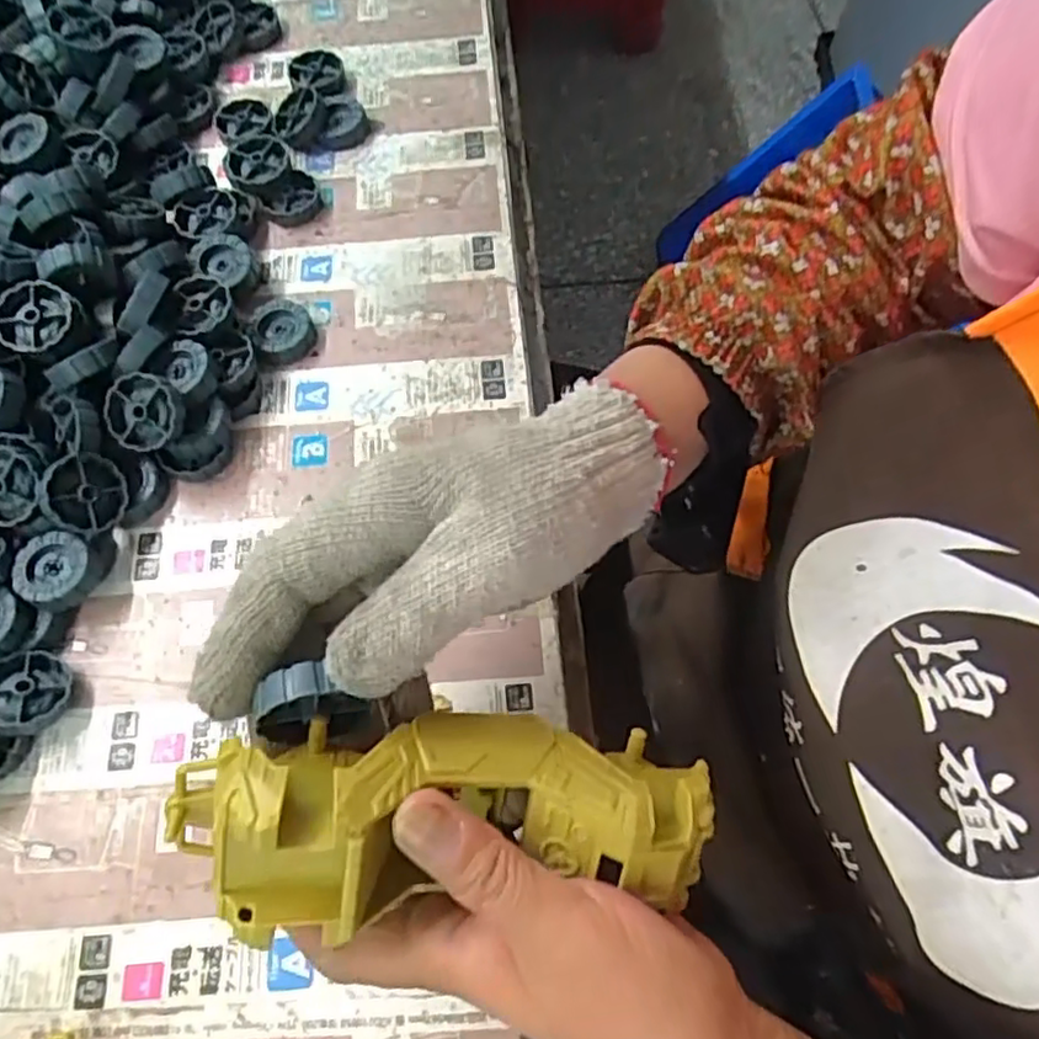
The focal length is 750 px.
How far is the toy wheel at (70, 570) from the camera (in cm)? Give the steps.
Edge pixels: (12, 565), (113, 565)
Real size ~ 5.2 cm
Size in pixels = 113 - 12 = 101 px
Depth = focal length * real size / size in pixels = 750 * 5.2 / 101 = 38.6 cm
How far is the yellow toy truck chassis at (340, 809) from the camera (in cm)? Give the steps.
Edge pixels: (163, 837), (710, 782)
Real size ~ 17.4 cm
Size in pixels = sqrt((710 - 163)**2 + (837 - 782)**2) = 550 px
Depth = focal length * real size / size in pixels = 750 * 17.4 / 550 = 23.7 cm
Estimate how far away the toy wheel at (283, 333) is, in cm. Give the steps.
Edge pixels: (248, 332), (318, 333)
Real size ~ 4.2 cm
Size in pixels = sqrt((318 - 248)**2 + (333 - 332)**2) = 70 px
Depth = focal length * real size / size in pixels = 750 * 4.2 / 70 = 45.0 cm
